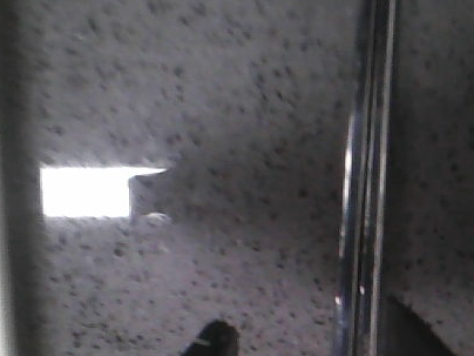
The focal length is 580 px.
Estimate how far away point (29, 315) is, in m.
0.171
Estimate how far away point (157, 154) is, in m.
0.162
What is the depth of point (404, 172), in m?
0.166
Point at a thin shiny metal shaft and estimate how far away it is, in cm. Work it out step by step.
Location: (360, 246)
Endpoints: (346, 180), (384, 182)
Size in the image = √((384 − 346)² + (182 − 180)²) = 38 px
Actual size ≈ 1.1 cm
Depth = focal length × actual size ÷ size in the image = 580 × 1.1 ÷ 38 = 16.8 cm
